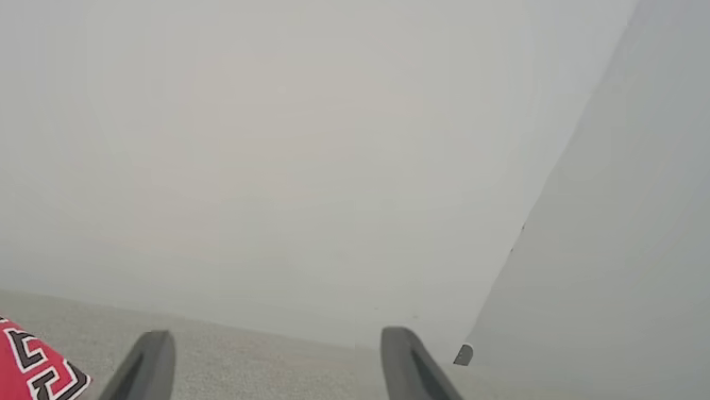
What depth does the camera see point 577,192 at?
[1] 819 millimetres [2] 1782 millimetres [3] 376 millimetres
1
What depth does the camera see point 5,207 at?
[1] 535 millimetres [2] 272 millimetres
1
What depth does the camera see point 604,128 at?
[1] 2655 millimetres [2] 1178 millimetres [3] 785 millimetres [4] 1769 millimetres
3
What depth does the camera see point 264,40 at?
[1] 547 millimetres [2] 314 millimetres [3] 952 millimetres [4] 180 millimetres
1
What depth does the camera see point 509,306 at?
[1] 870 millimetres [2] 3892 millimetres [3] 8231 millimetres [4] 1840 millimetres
1
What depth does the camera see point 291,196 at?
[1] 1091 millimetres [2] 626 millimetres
2
